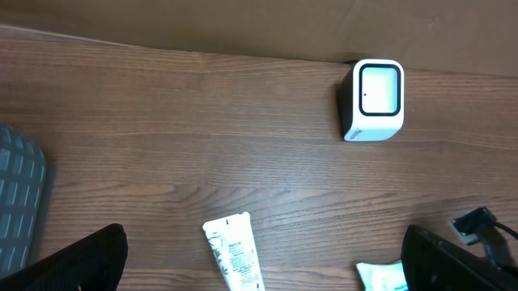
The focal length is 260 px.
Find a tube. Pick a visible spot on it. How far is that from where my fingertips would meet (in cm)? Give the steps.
Where the fingertips would meet: at (257, 239), depth ≈ 9.5 cm
Tube: at (227, 230), depth ≈ 38.5 cm
Forward = object depth - fingertip depth = 38.5 - 9.5 = 29.0 cm
Right of the fingertips ≈ -4.6 cm
Down from the fingertips ≈ 9.0 cm
Straight-line distance = √(forward² + right² + down²) = √(29.0² + (-4.6)² + 9.0²) = 30.7 cm
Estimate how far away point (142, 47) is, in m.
0.49
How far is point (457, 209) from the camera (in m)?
0.47
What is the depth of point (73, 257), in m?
0.07
